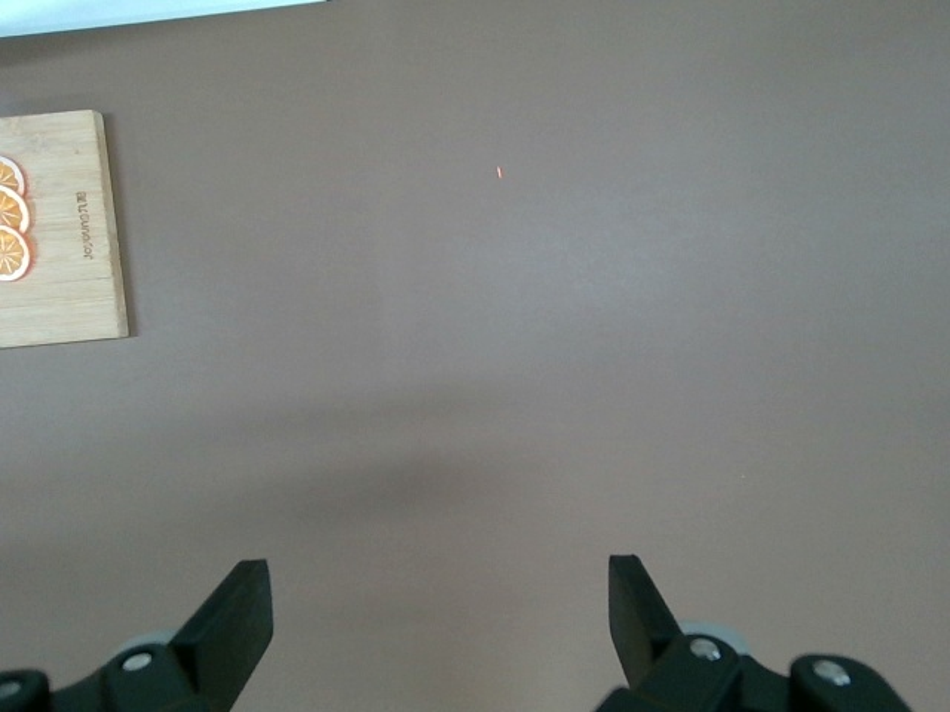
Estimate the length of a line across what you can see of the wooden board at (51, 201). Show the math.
True span ≈ 23.5 cm
Edge pixels: (44, 115), (64, 341)
Span in the image = √((64 − 44)² + (341 − 115)²) = 227 px
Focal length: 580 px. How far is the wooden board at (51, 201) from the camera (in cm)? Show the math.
Depth = focal length × true span / span in the image = 580 × 23.5 / 227 = 60.0 cm
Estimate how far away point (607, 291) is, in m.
0.60
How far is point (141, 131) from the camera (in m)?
0.61
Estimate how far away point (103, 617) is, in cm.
64.1
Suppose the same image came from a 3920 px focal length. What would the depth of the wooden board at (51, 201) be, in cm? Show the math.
Depth = focal length × true span / span in the image = 3920 × 23.5 / 227 = 405.8 cm
